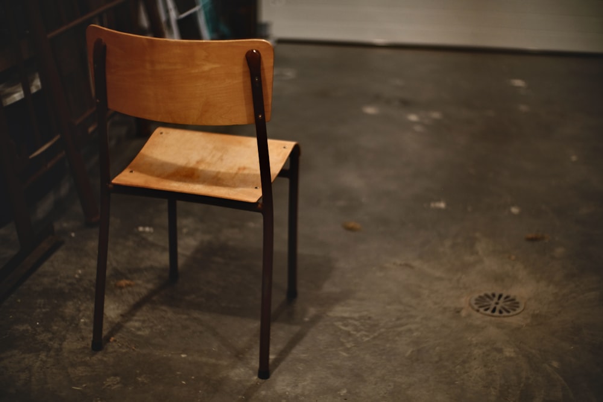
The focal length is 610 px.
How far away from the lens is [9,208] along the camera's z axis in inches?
104

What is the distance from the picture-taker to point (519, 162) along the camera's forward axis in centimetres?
339

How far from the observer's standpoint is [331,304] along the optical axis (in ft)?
7.29

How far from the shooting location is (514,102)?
4.30m

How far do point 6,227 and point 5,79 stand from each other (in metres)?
0.63

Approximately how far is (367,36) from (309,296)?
395 centimetres

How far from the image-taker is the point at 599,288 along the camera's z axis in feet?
7.53

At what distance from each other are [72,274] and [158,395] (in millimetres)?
792

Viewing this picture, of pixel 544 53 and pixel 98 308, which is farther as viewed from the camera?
pixel 544 53

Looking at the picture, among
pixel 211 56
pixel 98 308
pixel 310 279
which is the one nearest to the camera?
pixel 211 56

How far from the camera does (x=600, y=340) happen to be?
2.02m

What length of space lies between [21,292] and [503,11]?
15.7 feet

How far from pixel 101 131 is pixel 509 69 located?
4.17m

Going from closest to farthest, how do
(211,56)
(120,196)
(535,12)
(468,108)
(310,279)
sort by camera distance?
(211,56) < (310,279) < (120,196) < (468,108) < (535,12)

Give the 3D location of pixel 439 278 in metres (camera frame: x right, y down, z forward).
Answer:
(0.54, 0.30, 2.38)

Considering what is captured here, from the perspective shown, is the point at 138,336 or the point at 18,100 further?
the point at 18,100

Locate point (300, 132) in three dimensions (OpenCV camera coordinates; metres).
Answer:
(-0.01, -0.42, 3.75)

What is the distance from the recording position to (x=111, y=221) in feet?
8.89

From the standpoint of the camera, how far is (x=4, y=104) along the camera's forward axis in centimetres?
248

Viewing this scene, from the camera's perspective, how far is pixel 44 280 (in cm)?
230

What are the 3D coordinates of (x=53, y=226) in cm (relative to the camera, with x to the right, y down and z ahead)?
(-106, 11, 259)

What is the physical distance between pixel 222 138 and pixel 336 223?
2.96ft

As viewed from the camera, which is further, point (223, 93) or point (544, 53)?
point (544, 53)
